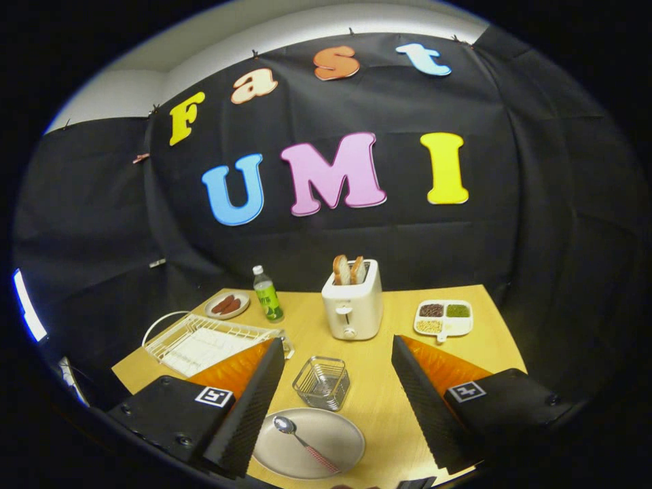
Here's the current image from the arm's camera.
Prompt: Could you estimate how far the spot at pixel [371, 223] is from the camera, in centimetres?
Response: 77.8 centimetres.

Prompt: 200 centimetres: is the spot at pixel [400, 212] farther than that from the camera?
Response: No.

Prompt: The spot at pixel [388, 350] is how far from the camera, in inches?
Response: 17.8 inches.

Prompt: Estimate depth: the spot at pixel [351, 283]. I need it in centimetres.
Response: 54.3 centimetres.

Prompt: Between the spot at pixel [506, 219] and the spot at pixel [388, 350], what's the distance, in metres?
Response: 0.708 metres.

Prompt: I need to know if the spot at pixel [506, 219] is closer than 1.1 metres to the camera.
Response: Yes.

